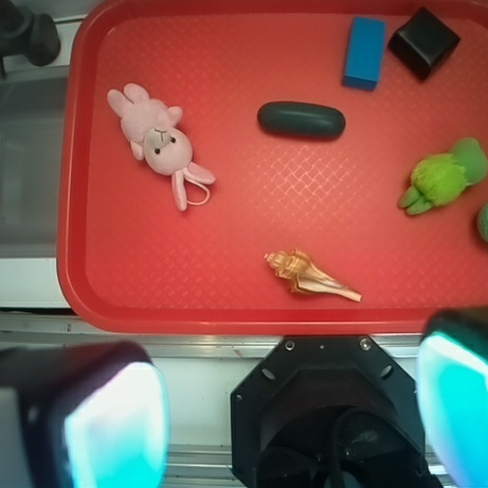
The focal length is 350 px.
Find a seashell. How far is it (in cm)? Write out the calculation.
Position in the image: (311, 274)
Edge pixels: (301, 292), (319, 269)
Span in pixels = √((319 − 301)² + (292 − 269)²) = 29 px
True span ≈ 2.3 cm
Depth = focal length × true span ÷ span in pixels = 350 × 2.3 ÷ 29 = 27.8 cm
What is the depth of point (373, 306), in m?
0.28
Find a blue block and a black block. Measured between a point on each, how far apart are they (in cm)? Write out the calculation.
Blue block: pixel (363, 53), depth ≈ 28.9 cm
Black block: pixel (423, 42), depth ≈ 28.3 cm
Offset in the image plane ≈ 5.1 cm
Depth offset = 28.9 − 28.3 = 0.6 cm
Straight-line distance = √(offset in the image plane² + depth offset²) = √(5.1² + 0.6²) = 5.1 cm
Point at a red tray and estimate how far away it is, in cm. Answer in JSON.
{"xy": [91, 254], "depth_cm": 28.7}
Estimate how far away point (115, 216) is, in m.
0.29
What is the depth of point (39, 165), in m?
0.31
